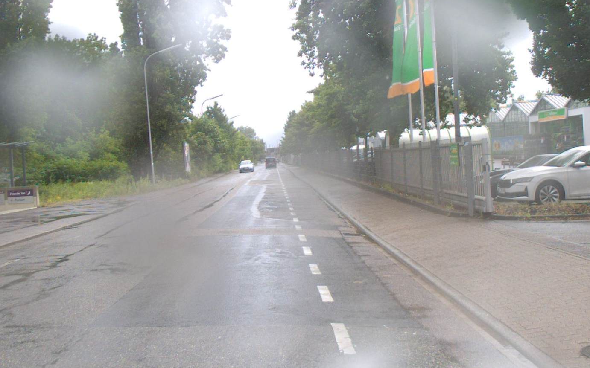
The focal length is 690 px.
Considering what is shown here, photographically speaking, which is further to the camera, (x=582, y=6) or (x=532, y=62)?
(x=532, y=62)

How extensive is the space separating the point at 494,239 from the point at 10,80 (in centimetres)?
5743

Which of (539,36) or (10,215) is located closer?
(539,36)

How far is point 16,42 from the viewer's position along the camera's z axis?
208 feet

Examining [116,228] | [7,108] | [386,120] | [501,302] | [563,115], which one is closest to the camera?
[501,302]

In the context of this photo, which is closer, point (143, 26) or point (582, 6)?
point (582, 6)

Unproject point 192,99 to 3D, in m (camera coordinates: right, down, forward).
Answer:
(-9.28, -7.31, 62.31)

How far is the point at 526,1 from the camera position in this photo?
15.2 meters

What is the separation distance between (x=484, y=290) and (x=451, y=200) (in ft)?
29.6

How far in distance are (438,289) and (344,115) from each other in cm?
2728

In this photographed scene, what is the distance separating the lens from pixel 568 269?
8.44m

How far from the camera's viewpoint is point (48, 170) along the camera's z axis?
80.2 m

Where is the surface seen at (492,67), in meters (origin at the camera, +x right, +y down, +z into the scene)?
(7.82, -4.40, 27.12)

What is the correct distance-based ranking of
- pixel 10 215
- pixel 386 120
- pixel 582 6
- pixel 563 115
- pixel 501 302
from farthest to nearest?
pixel 563 115 → pixel 10 215 → pixel 386 120 → pixel 582 6 → pixel 501 302

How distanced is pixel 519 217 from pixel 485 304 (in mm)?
7474

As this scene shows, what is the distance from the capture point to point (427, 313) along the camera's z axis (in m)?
7.16

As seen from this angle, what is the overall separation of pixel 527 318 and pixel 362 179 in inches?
1083

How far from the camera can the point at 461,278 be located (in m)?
8.88

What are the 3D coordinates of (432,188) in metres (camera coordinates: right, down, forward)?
(3.75, 0.12, 18.76)

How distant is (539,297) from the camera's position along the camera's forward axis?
288 inches

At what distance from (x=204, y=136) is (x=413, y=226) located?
62781 mm

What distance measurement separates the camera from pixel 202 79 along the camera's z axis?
62413mm

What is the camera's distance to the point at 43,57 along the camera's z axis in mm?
64661
